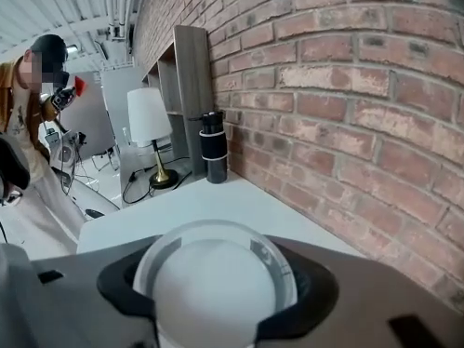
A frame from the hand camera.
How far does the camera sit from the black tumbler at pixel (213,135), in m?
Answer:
about 0.434 m
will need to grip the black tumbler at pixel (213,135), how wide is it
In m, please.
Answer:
about 0.080 m
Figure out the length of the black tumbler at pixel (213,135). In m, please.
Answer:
about 0.248 m
